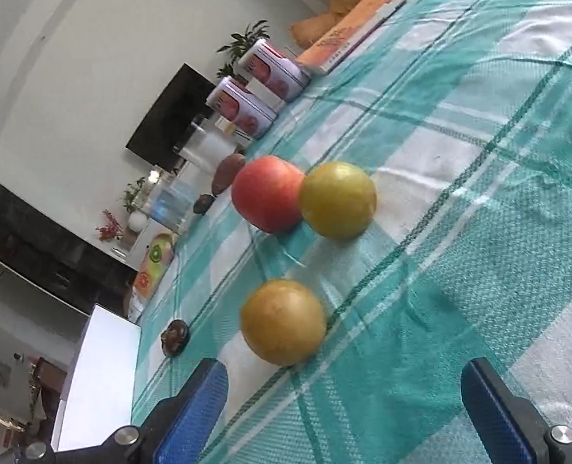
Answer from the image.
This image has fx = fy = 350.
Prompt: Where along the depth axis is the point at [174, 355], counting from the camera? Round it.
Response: The point at [174, 355] sits about 38 centimetres away.

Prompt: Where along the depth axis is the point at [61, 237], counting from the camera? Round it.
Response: The point at [61, 237] sits about 290 centimetres away.

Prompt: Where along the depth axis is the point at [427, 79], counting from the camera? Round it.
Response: The point at [427, 79] sits about 27 centimetres away.

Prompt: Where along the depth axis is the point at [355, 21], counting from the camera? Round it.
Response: The point at [355, 21] sits about 53 centimetres away.

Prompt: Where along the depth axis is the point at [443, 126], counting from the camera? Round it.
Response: The point at [443, 126] sits about 22 centimetres away.

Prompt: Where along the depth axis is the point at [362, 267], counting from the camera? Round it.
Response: The point at [362, 267] sits about 20 centimetres away.

